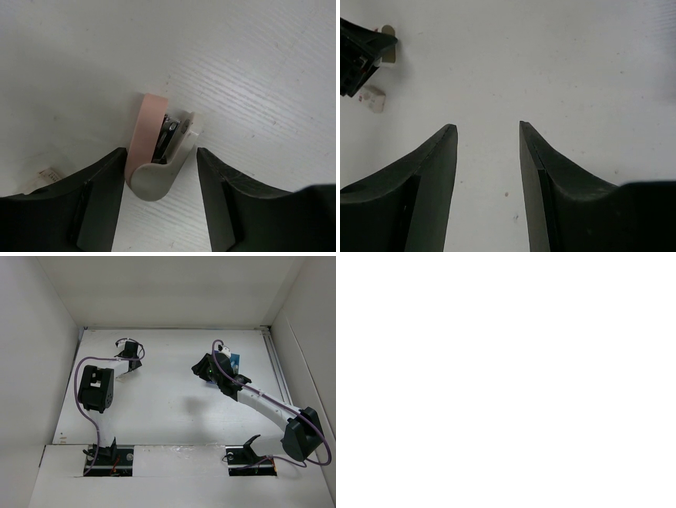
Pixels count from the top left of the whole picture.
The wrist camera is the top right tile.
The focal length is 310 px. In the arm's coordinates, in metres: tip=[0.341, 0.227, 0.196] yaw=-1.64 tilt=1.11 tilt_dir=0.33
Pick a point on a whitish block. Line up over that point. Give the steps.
Whitish block: at (372, 98)
Going straight down, the gripper lands at: (605, 123)
Error right in the picture ≈ -0.362 m
Error up in the picture ≈ 0.041 m
Picture right, in the arm's axes = (cos(yaw), sin(yaw)) = (cos(-1.64), sin(-1.64)) = (-0.069, -0.998)
Picture up, in the arm's axes = (-sin(yaw), cos(yaw)) = (0.998, -0.069)
Move = error right × picture right + error up × picture up = -0.362 × (-0.069, -0.998) + 0.041 × (0.998, -0.069) = (0.066, 0.358) m
Target = tip + move = (0.341, 0.227) + (0.066, 0.358) = (0.407, 0.585) m
Distance to move = √(0.066² + 0.358²) = 0.364 m
Already lined up (within 0.02 m)? 0.364 ≥ 0.02, so no
